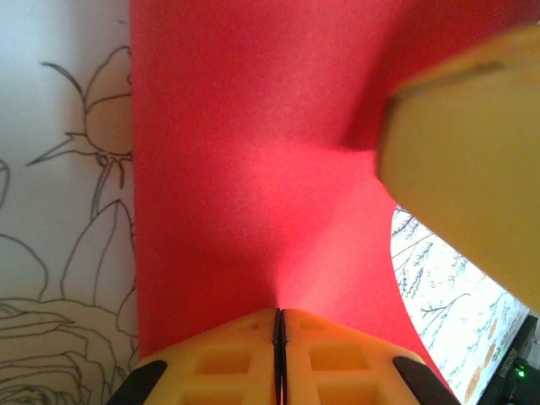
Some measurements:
Query: How far away from the viewer does the spot at (352, 112) sit?
(A) 9.2 cm
(B) 15.5 cm
(C) 5.4 cm
Result: A
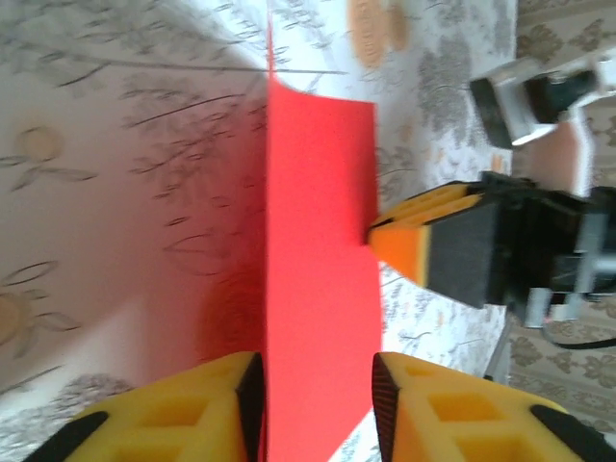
Query: How far away from the viewer does the spot at (26, 396) sit?
(A) 40.4 cm
(B) 19.2 cm
(C) 9.2 cm
(D) 84.9 cm
Result: C
